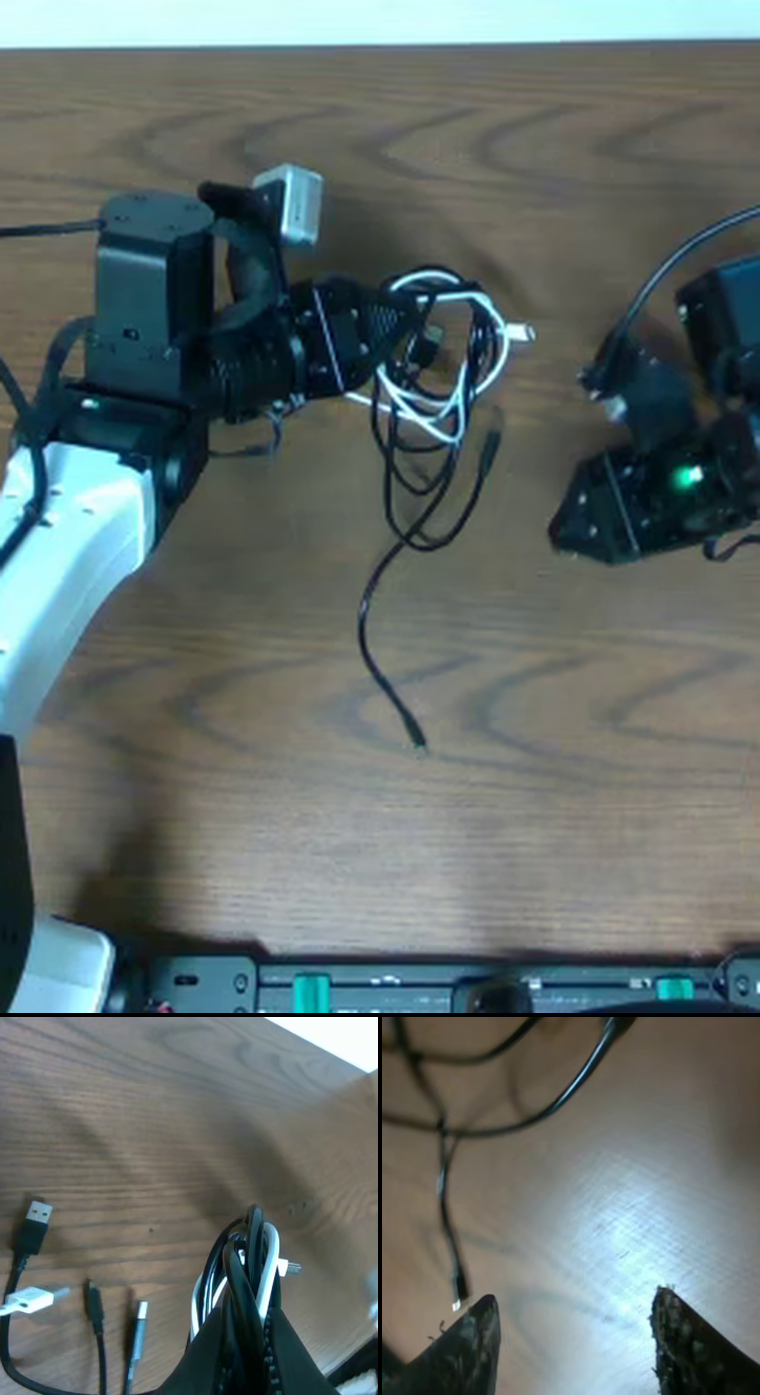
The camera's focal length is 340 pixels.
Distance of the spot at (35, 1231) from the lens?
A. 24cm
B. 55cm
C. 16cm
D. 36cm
A

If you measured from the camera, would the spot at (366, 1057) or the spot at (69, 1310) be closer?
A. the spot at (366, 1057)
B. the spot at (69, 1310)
B

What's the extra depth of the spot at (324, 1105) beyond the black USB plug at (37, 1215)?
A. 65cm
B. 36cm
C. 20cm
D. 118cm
B

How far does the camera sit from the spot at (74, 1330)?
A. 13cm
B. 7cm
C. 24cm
C

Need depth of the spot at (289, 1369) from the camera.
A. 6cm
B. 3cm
A

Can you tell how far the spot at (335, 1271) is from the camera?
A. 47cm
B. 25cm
A

